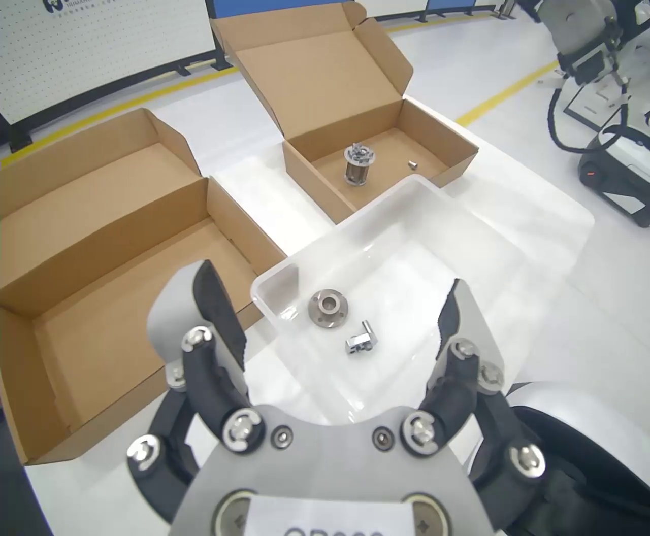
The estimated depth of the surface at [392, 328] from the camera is 34cm.
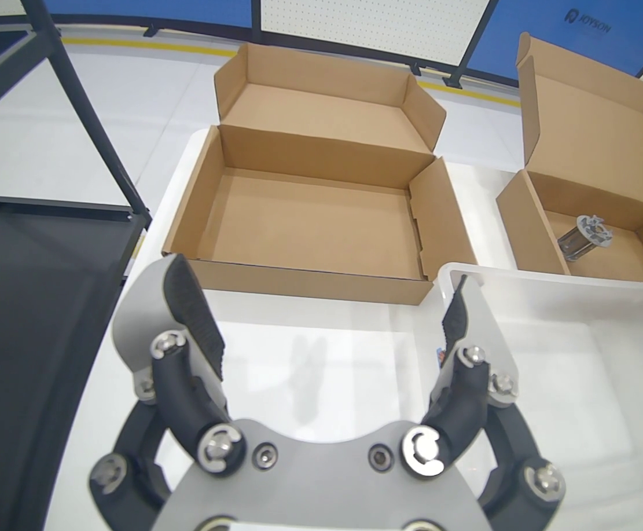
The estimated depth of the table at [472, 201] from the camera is 46cm.
